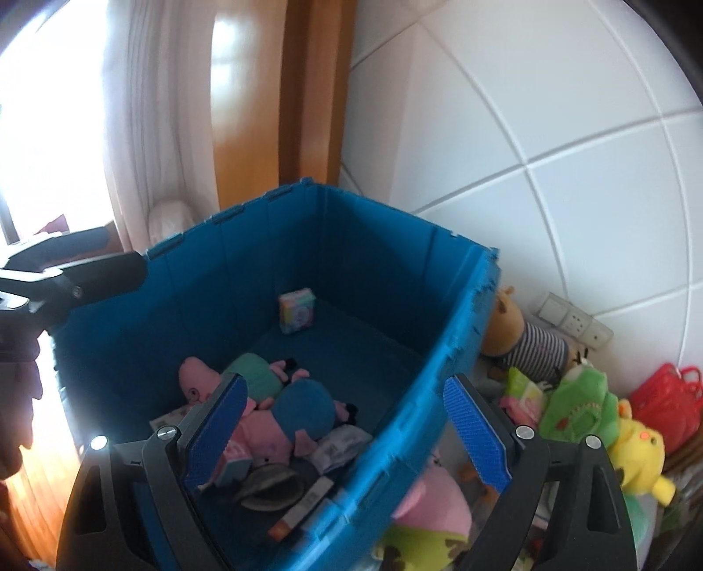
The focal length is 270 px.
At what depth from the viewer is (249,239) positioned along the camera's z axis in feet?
1.49

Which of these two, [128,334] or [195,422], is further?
[128,334]

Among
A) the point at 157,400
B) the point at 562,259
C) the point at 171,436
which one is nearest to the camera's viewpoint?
the point at 171,436

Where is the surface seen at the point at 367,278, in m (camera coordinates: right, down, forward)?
(0.045, -0.048, 0.581)

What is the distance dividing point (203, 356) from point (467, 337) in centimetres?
44.3

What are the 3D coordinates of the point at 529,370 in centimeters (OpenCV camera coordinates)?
(41.6, 15.8, 50.0)

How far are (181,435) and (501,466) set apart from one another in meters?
0.10

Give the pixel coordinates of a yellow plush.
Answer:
(639, 455)

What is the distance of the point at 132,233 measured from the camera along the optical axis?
0.94m

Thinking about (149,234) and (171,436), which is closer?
(171,436)

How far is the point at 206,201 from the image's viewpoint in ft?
3.73

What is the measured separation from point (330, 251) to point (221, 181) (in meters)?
0.48

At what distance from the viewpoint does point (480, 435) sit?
0.262ft

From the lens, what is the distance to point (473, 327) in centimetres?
26.8

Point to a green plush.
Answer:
(576, 411)

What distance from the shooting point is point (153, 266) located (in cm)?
31.2

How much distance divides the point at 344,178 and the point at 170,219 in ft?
2.76

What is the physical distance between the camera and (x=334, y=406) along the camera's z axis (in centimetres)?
43.3

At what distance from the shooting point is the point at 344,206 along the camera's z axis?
52.7cm
